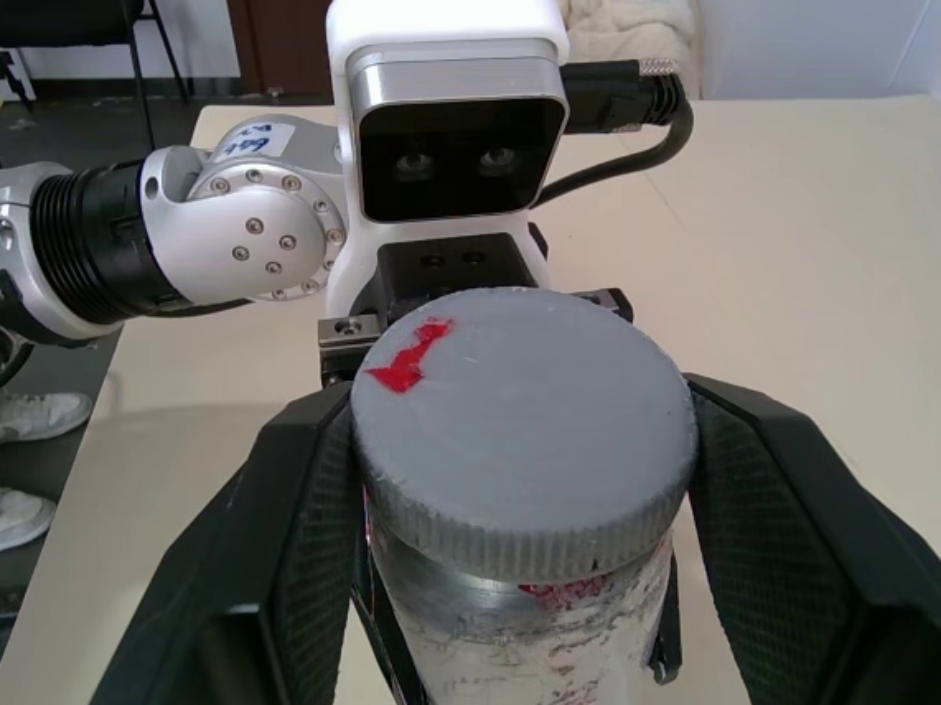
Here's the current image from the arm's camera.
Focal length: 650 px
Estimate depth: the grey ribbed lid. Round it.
About 9 centimeters.
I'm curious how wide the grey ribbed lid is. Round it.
About 4 centimeters.
